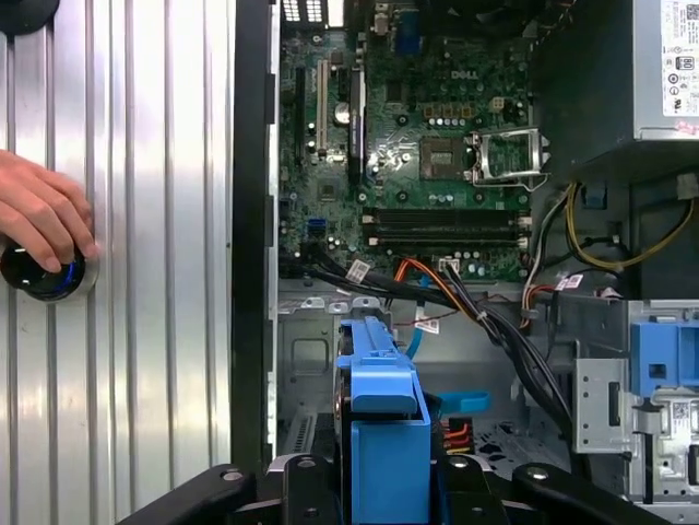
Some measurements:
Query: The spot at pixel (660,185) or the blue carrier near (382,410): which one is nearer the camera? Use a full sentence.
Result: Of the spot at pixel (660,185) and the blue carrier near (382,410), nearest the camera position is the blue carrier near (382,410).
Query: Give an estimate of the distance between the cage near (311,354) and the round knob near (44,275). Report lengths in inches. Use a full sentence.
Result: The direct distance between the cage near (311,354) and the round knob near (44,275) works out to 10.0 inches.
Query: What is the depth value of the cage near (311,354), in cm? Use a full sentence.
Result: The distance from the camera to the cage near (311,354) is 43.3 centimeters.
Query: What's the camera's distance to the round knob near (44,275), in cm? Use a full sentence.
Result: From where the picture was taken, the round knob near (44,275) is about 38.6 centimeters away.
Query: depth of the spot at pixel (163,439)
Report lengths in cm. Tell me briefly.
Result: The spot at pixel (163,439) sits 43.5 centimeters from the camera.
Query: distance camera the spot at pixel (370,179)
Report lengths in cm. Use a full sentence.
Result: In this image, the depth of the spot at pixel (370,179) is roughly 42.2 centimeters.
